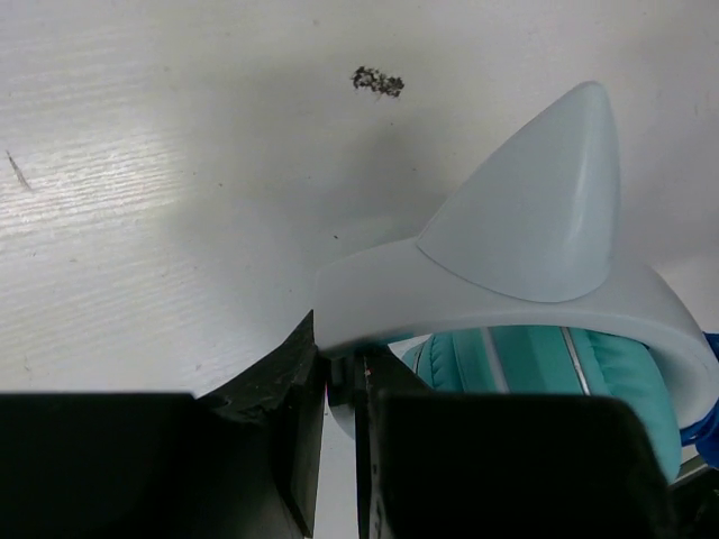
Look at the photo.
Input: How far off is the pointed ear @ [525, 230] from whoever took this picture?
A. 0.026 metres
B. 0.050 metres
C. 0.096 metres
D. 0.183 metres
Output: C. 0.096 metres
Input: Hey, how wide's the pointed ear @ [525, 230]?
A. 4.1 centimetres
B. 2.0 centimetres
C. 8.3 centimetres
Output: A. 4.1 centimetres
